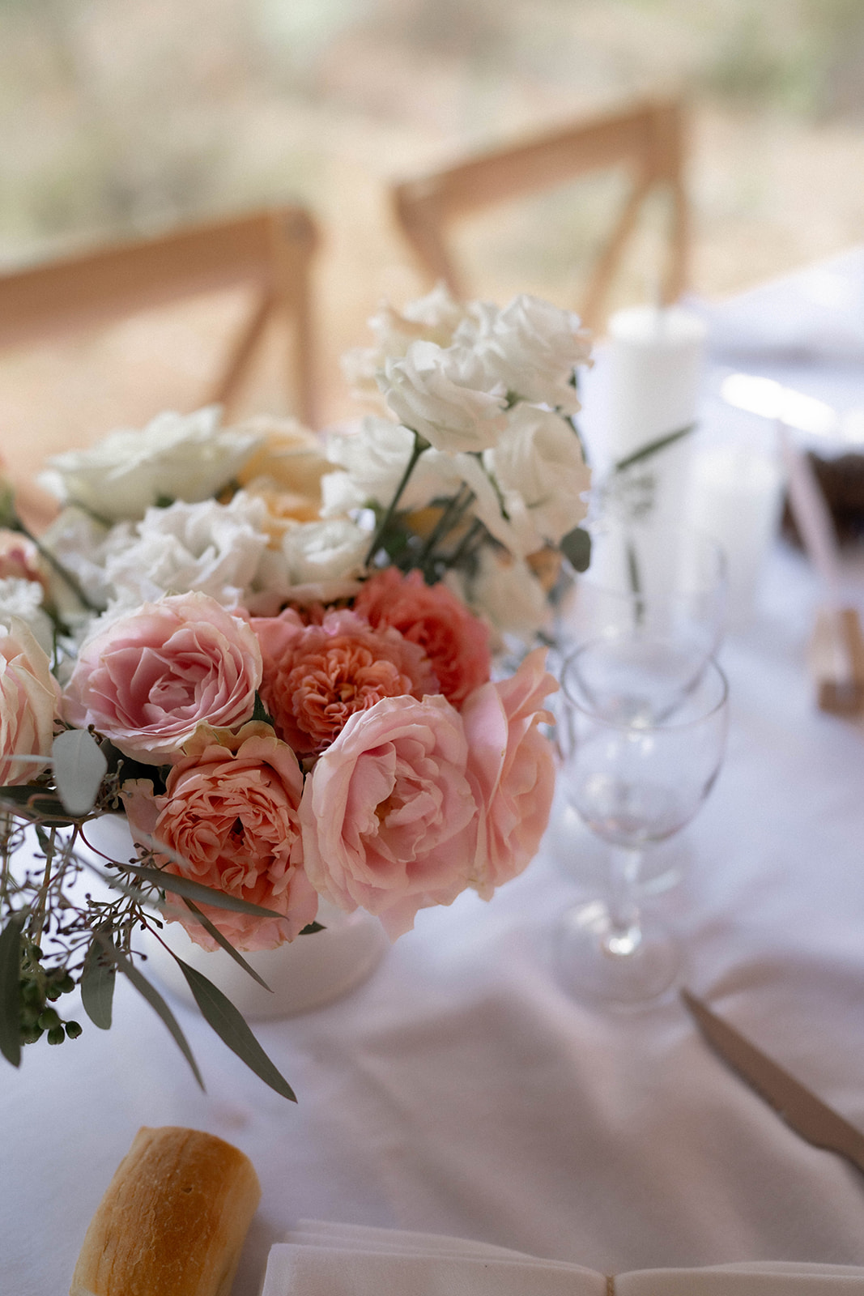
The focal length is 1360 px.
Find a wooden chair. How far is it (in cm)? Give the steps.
Location: (548, 170)
Opposite edges: (397, 219), (680, 170)
Size in the image = √((680 − 397)² + (219 − 170)²) = 287 px
Physical size ≈ 32.1 cm
Distance from the camera = focal length × physical size ÷ size in the image = 1360 × 32.1 ÷ 287 = 152.1 cm
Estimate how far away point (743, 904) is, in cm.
70.4
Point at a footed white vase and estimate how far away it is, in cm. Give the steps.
Location: (280, 965)
Opposite edges: (88, 836), (365, 978)
Size in the image = √((365 − 88)² + (978 − 836)²) = 311 px
Physical size ≈ 14.7 cm
Distance from the camera = focal length × physical size ÷ size in the image = 1360 × 14.7 ÷ 311 = 64.3 cm
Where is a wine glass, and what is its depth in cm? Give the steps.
Location: (634, 797)
Opposite edges: (610, 1002), (649, 637)
Size in the image = √((649 − 610)² + (1002 − 637)²) = 367 px
Physical size ≈ 18.1 cm
Distance from the camera = focal length × physical size ÷ size in the image = 1360 × 18.1 ÷ 367 = 67.1 cm
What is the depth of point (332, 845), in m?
0.494
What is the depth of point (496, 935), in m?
0.694
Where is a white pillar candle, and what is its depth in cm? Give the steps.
Location: (656, 394)
Opposite edges: (650, 306), (658, 516)
Size in the image = √((658 − 650)² + (516 − 306)²) = 210 px
Physical size ≈ 13.6 cm
Distance from the camera = focal length × physical size ÷ size in the image = 1360 × 13.6 ÷ 210 = 88.1 cm
